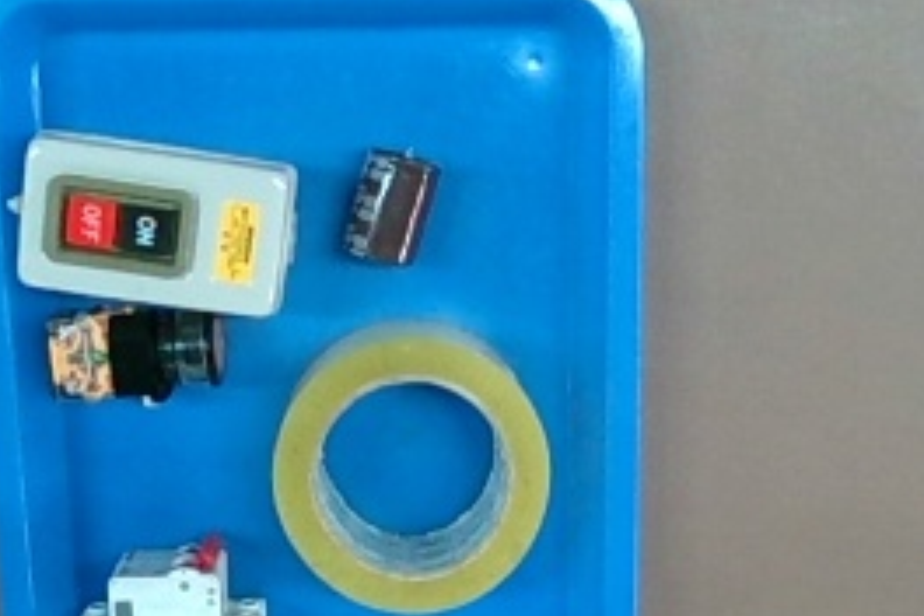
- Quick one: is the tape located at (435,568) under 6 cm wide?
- No.
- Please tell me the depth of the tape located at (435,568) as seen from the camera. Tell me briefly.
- Looks like 55.0 cm.
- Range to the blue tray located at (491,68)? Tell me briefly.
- Approximately 54.8 cm.
